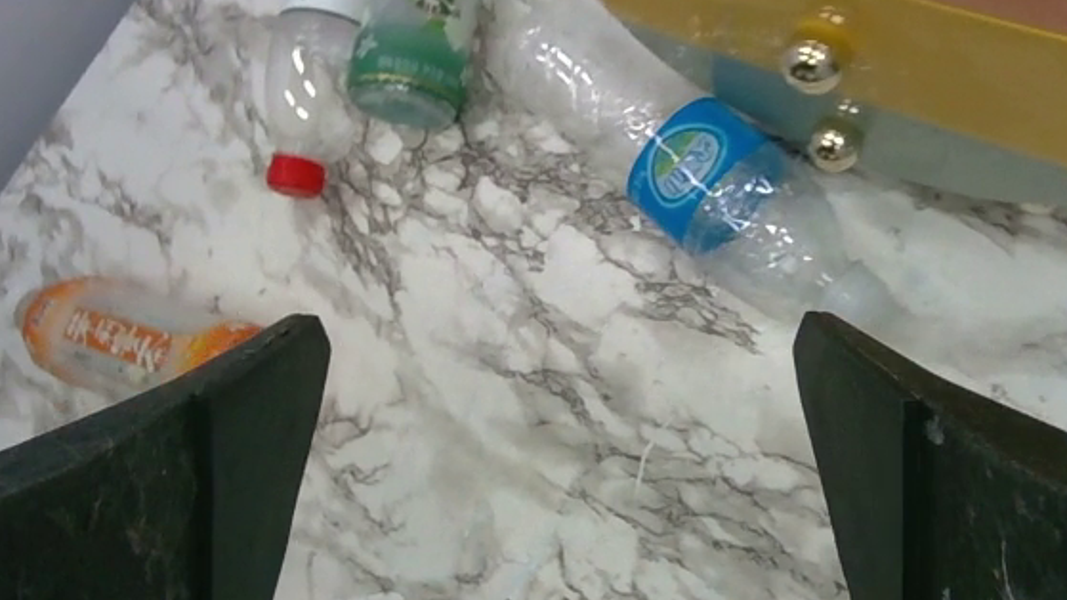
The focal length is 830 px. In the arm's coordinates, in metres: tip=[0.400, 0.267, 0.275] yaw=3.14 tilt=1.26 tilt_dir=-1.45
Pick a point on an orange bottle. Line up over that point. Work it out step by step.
Orange bottle: at (119, 339)
Spot straight below the gripper: (775, 453)
Gap right in the image ≈ -0.345 m
Gap up in the image ≈ 0.070 m
Image right, in the arm's axes = (cos(yaw), sin(yaw)) = (cos(3.14), sin(3.14)) = (-1.000, 0.002)
Image up, in the arm's axes = (-sin(yaw), cos(yaw)) = (-0.002, -1.000)
Move = gap right × image right + gap up × image up = -0.345 × (-1.000, 0.002) + 0.070 × (-0.002, -1.000) = (0.345, -0.071) m
Goal = tip + move = (0.400, 0.267) + (0.345, -0.071) = (0.745, 0.196) m
Distance to move = √(0.345² + (-0.071)²) = 0.352 m
Lined up to begin with (within 0.02 m)? 0.352 ≥ 0.02, so no
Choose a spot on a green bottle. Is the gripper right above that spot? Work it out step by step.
Green bottle: at (411, 52)
Spot straight below the gripper: (775, 453)
Gap right in the image ≈ -0.165 m
Gap up in the image ≈ 0.210 m
Image right, in the arm's axes = (cos(yaw), sin(yaw)) = (cos(3.14), sin(3.14)) = (-1.000, 0.002)
Image up, in the arm's axes = (-sin(yaw), cos(yaw)) = (-0.002, -1.000)
Move = gap right × image right + gap up × image up = -0.165 × (-1.000, 0.002) + 0.210 × (-0.002, -1.000) = (0.165, -0.210) m
Goal = tip + move = (0.400, 0.267) + (0.165, -0.210) = (0.565, 0.057) m
Distance to move = √(0.165² + (-0.210)²) = 0.267 m
Lined up (within 0.02 m)? 0.267 ≥ 0.02, so no
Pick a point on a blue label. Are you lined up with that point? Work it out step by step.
Blue label: at (703, 142)
Spot straight below the gripper: (775, 453)
Gap right in the image ≈ -0.011 m
Gap up in the image ≈ 0.129 m
Image right, in the arm's axes = (cos(yaw), sin(yaw)) = (cos(3.14), sin(3.14)) = (-1.000, 0.002)
Image up, in the arm's axes = (-sin(yaw), cos(yaw)) = (-0.002, -1.000)
Move = gap right × image right + gap up × image up = -0.011 × (-1.000, 0.002) + 0.129 × (-0.002, -1.000) = (0.011, -0.129) m
Goal = tip + move = (0.400, 0.267) + (0.011, -0.129) = (0.411, 0.138) m
Distance to move = √(0.011² + (-0.129)²) = 0.129 m
Lined up (within 0.02 m)? 0.129 ≥ 0.02, so no
